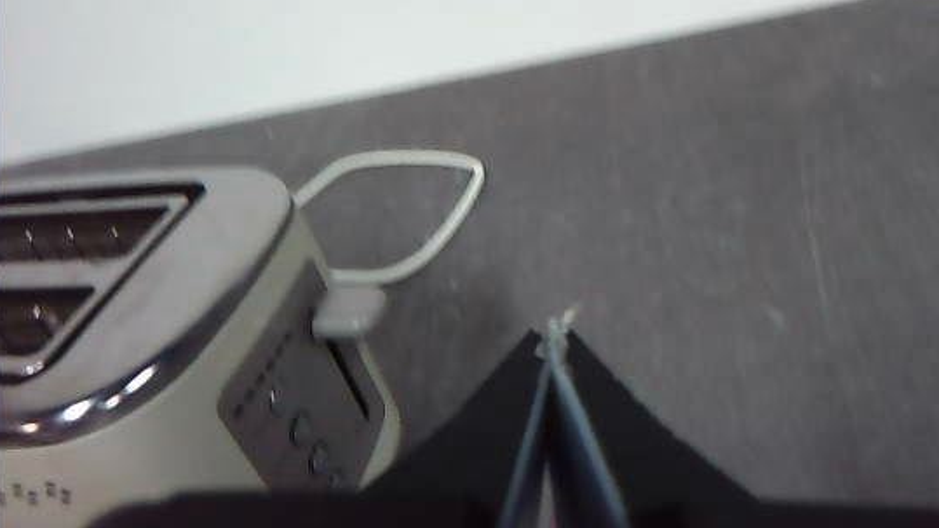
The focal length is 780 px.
<question>Up or down, going by the wrist camera, to point the end effector at the toaster at x=164, y=368? Answer in a sentence.</question>
<answer>It has to go down to point at the toaster at x=164, y=368.</answer>
